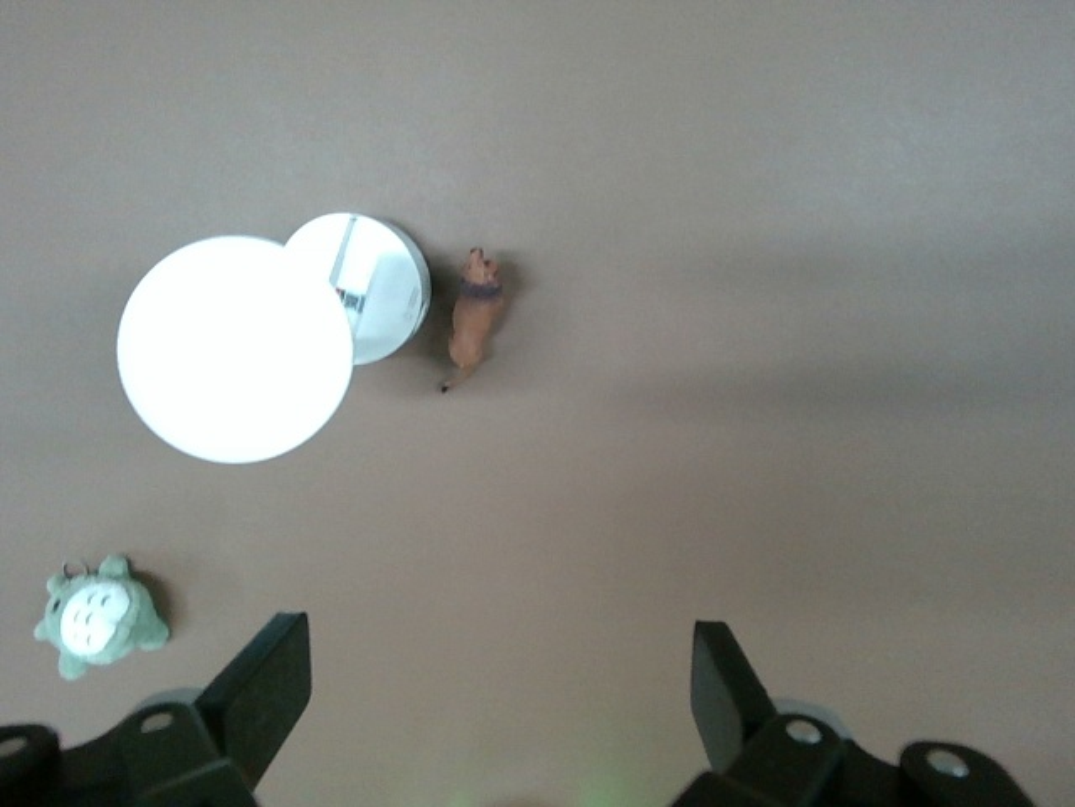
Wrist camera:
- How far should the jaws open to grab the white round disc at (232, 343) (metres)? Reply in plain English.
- Side to side, the width of the white round disc at (232, 343) is about 0.116 m.
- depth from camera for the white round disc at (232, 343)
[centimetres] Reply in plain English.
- Looking through the camera, the white round disc at (232, 343) is about 33.2 cm away.
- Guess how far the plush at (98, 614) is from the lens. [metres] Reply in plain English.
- The z-distance from the camera to the plush at (98, 614) is 0.576 m.
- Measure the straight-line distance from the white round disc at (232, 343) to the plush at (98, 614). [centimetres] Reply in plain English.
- The distance from the white round disc at (232, 343) to the plush at (98, 614) is 40.4 cm.
